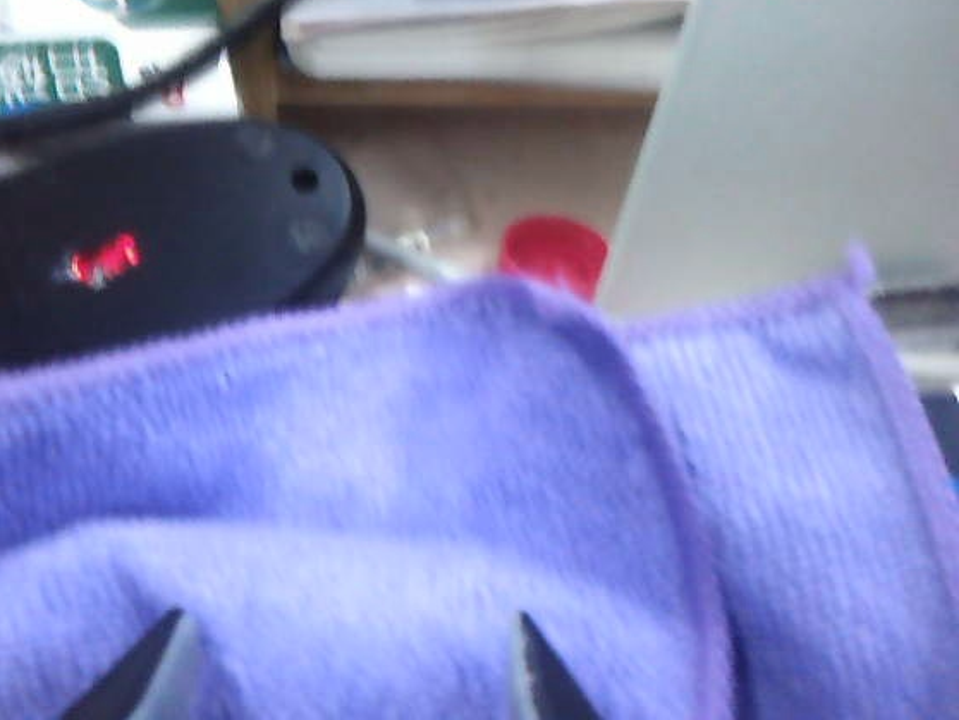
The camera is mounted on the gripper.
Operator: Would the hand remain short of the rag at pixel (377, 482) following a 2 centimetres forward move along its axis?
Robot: yes
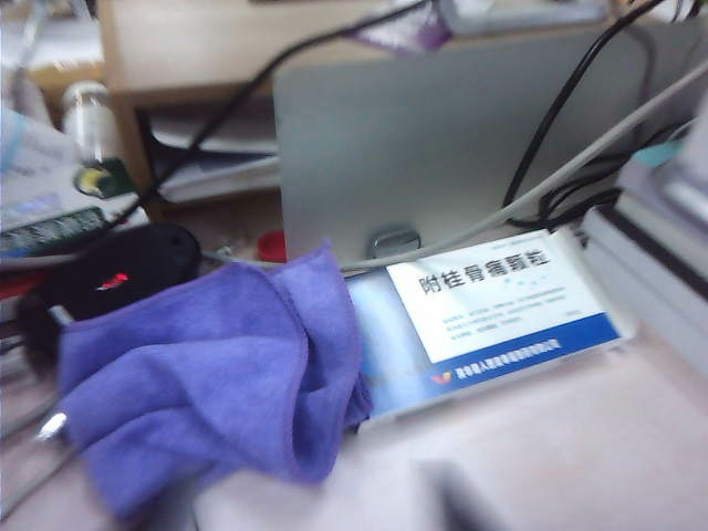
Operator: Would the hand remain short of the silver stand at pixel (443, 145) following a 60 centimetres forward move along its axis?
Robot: no
